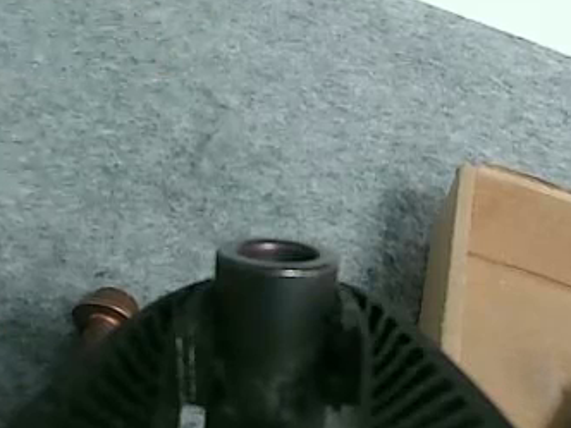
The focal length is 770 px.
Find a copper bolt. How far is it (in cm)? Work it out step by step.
Pixel: (107, 308)
Endpoints: (77, 329), (127, 292)
Apparent span = √((127 − 77)² + (329 − 292)²) = 62 px
Physical span ≈ 1.8 cm
Distance from the camera = focal length × physical span ÷ apparent span = 770 × 1.8 ÷ 62 = 22.4 cm
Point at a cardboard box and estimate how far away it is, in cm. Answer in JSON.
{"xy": [561, 296], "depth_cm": 29.3}
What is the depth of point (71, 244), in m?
0.257
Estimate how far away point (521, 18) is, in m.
0.448
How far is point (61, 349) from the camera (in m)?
0.226
